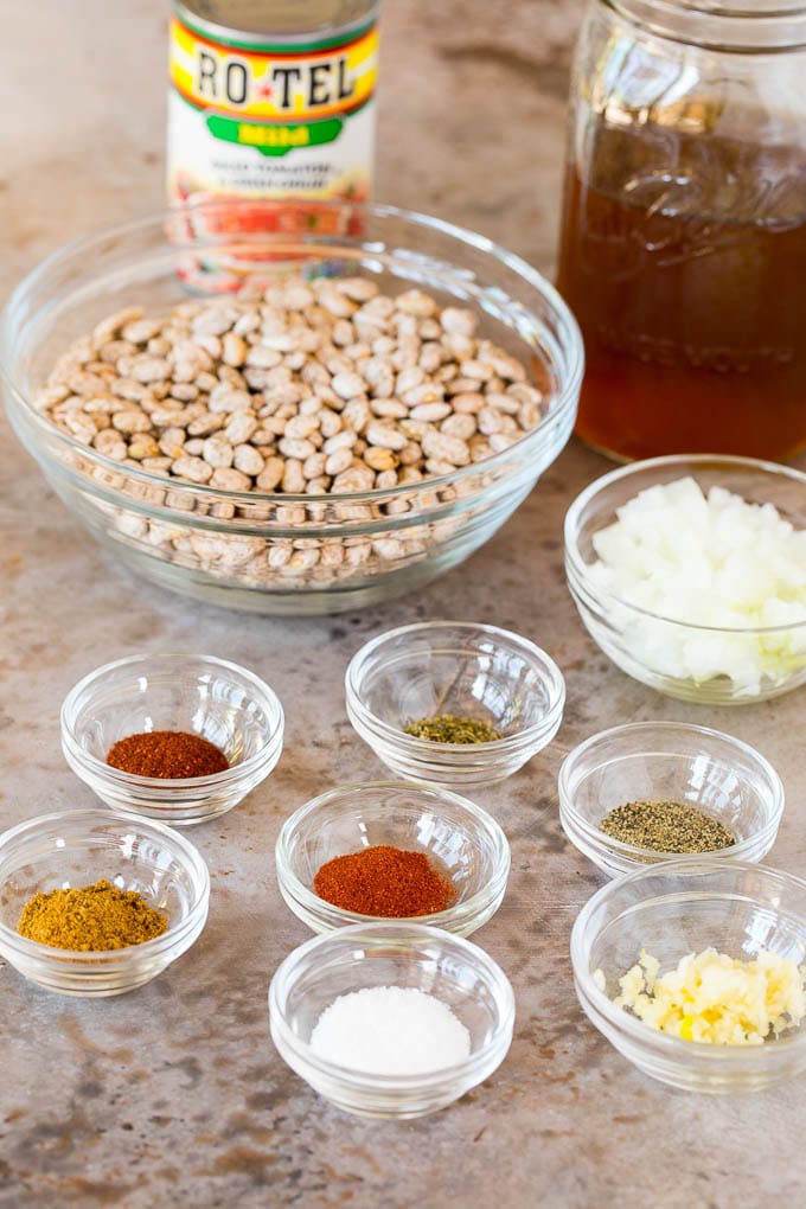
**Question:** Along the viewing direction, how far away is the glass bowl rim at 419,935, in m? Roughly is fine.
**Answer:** 0.64 m.

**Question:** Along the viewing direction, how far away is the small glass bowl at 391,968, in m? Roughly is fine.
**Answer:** 0.64 m.

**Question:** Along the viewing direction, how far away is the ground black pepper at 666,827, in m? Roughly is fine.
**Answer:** 0.69 m.

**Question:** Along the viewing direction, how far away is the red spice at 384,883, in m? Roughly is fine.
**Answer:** 0.66 m.

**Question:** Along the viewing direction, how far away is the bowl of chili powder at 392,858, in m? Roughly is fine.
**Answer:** 0.67 m.

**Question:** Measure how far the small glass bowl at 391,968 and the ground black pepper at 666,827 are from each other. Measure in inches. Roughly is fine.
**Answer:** 4 in.

